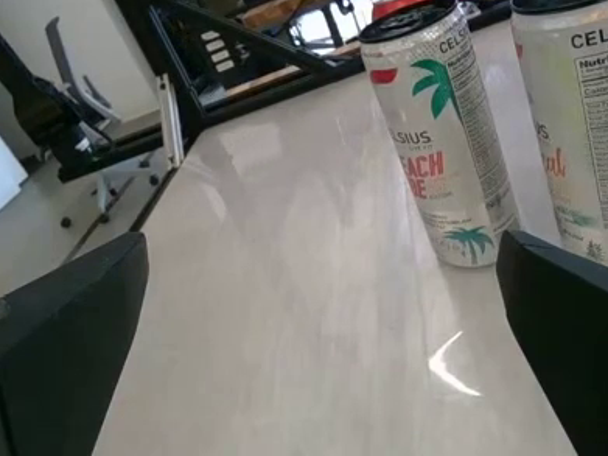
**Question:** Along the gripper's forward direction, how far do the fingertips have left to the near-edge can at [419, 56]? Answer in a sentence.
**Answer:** In the pointing direction, the distance still to close between the jaws and the near-edge can at [419, 56] is 16.4cm.

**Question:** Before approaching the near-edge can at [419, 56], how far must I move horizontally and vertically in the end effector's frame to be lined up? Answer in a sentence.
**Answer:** The in-plane displacement from the gripper axis to the near-edge can at [419, 56] amounts to 5.7cm to the right and 2.3cm up.

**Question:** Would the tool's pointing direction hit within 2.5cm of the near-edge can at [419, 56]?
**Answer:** no

